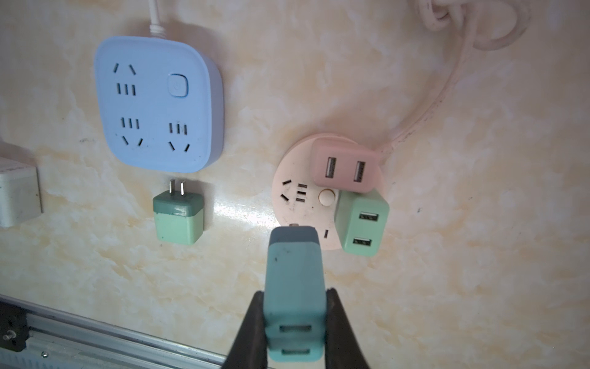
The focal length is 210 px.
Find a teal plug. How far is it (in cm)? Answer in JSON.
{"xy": [293, 305], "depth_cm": 7.8}
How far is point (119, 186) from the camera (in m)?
0.226
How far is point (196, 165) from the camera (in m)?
0.182
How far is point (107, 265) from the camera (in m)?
0.257
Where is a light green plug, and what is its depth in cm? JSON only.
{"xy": [179, 210], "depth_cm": 19.9}
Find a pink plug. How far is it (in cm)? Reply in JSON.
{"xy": [345, 164], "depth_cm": 12.8}
